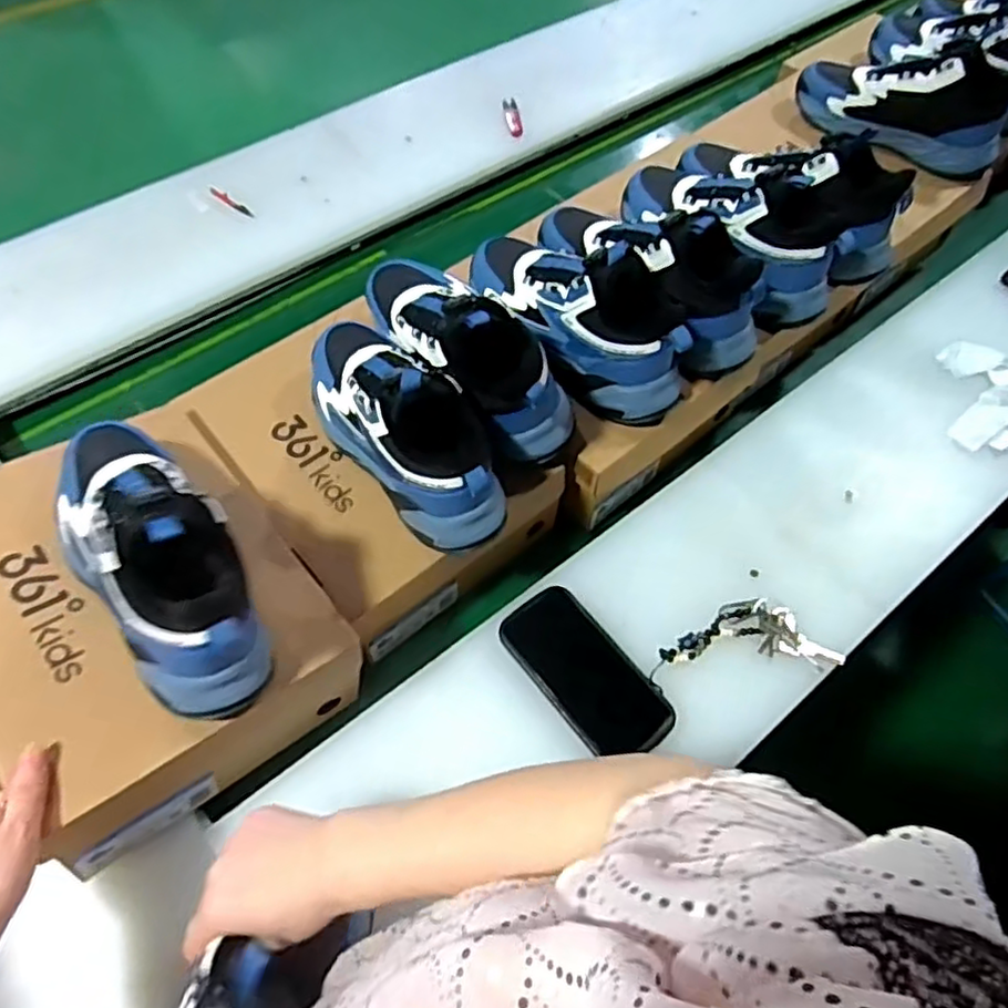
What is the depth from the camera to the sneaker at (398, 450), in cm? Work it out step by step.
Edges: (322, 333), (500, 530)
True span across the line of sight ~ 23.0 cm
Apparent span = sqrt((500 - 322)**2 + (530 - 333)**2) = 266 px
Focal length ~ 740 px
Distance = focal length * true span / apparent span = 740 * 23.0 / 266 = 64.0 cm
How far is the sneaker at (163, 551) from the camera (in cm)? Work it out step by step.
Edges: (78, 432), (252, 704)
True span across the line of sight ~ 22.9 cm
Apparent span = sqrt((252 - 78)**2 + (704 - 432)**2) = 323 px
Distance = focal length * true span / apparent span = 740 * 22.9 / 323 = 52.5 cm
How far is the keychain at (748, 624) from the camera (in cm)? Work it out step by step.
Edges: (656, 663), (846, 657)
True span across the line of sight ~ 17.8 cm
Apparent span = sqrt((846 - 656)**2 + (663 - 657)**2) = 190 px
Distance = focal length * true span / apparent span = 740 * 17.8 / 190 = 69.3 cm
